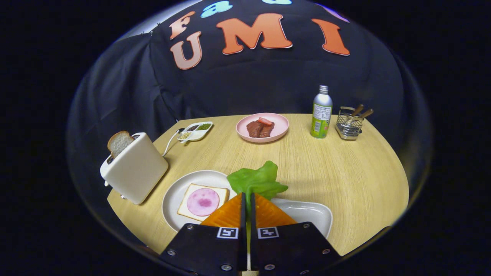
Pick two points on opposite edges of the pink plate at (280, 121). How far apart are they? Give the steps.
True size ≈ 20.4 cm
Opposite edges: (236, 130), (288, 125)
Size in pixels = √((288 - 236)² + (130 - 125)²) = 52 px
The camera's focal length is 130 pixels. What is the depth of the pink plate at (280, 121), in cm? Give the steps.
Depth = focal length × true size / size in pixels = 130 × 20.4 / 52 = 51.0 cm
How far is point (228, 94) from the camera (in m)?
0.691
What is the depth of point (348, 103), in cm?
48.3
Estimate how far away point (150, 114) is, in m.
0.777
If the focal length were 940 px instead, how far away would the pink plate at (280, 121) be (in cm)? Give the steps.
Depth = focal length × true size / size in pixels = 940 × 20.4 / 52 = 368.8 cm
